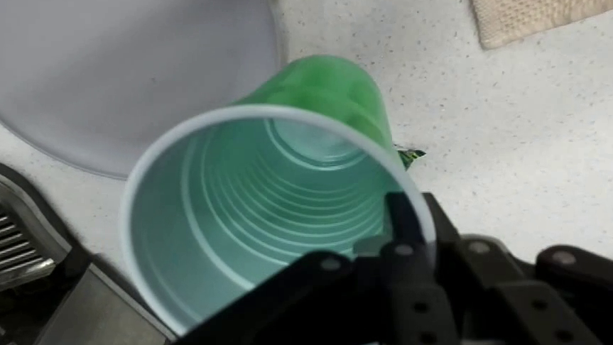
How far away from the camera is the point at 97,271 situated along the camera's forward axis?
546mm

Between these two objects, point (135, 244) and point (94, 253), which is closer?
point (135, 244)

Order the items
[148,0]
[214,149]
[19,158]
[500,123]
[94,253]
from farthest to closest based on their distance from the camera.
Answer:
[94,253] → [19,158] → [500,123] → [148,0] → [214,149]

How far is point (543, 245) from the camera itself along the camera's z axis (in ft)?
1.664

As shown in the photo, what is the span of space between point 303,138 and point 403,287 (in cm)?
15.6

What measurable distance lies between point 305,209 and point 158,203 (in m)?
0.079

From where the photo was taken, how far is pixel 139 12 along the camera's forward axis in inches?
15.22

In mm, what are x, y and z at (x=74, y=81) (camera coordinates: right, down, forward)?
(-187, -73, 423)

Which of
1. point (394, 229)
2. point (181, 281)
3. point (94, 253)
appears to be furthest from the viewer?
point (94, 253)

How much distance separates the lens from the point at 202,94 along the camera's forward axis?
426mm

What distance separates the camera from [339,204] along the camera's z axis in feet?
0.755

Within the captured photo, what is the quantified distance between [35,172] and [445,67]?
0.381 m

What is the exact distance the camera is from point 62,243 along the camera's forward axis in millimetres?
515

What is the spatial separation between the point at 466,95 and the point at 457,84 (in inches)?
0.48

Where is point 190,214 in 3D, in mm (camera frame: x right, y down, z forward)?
(-40, 15, 179)

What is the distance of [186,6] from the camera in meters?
0.381

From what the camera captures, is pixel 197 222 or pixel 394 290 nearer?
pixel 394 290

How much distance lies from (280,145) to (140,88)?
0.220 metres

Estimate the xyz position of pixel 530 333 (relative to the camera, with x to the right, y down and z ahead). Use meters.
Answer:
(0.039, 0.028, 0.089)

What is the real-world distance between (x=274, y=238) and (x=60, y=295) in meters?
0.421

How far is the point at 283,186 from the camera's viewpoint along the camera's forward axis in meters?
0.231

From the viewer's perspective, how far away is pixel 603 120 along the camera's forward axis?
1.377 ft

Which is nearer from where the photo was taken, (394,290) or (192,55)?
(394,290)
